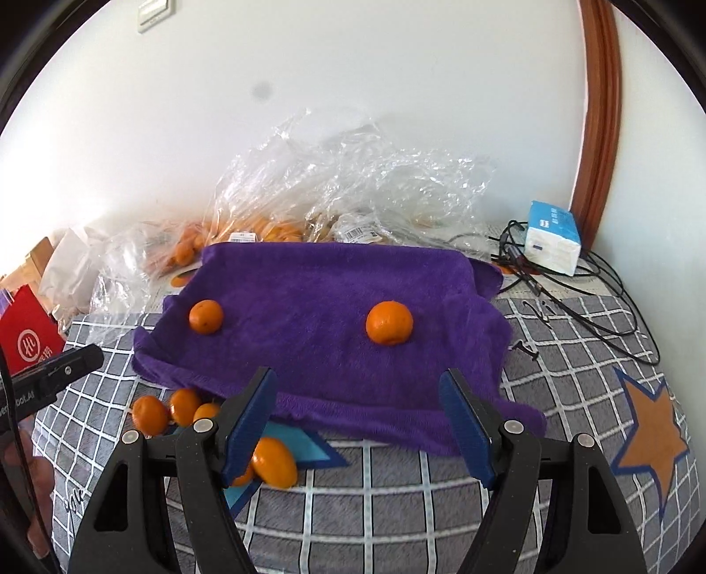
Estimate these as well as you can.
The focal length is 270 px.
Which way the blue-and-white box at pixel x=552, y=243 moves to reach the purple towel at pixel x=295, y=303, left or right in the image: left.
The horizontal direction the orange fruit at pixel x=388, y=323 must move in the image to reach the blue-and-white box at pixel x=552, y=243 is right.
